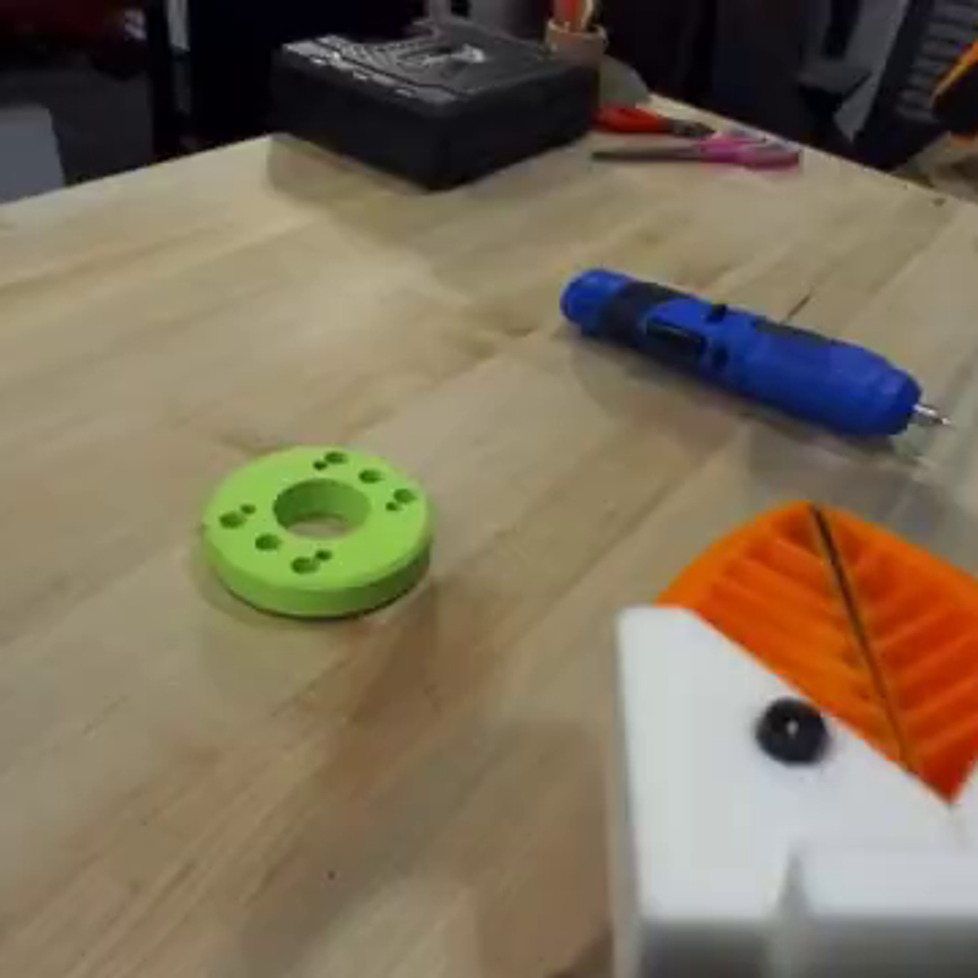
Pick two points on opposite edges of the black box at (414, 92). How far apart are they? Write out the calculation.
Physical size: about 23.3 cm
Opposite edges: (282, 49), (566, 143)
Size in pixels = sqrt((566 - 282)^2 + (143 - 49)^2) = 299 px
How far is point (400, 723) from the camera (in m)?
0.35
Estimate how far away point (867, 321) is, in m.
0.66
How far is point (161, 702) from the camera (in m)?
0.34
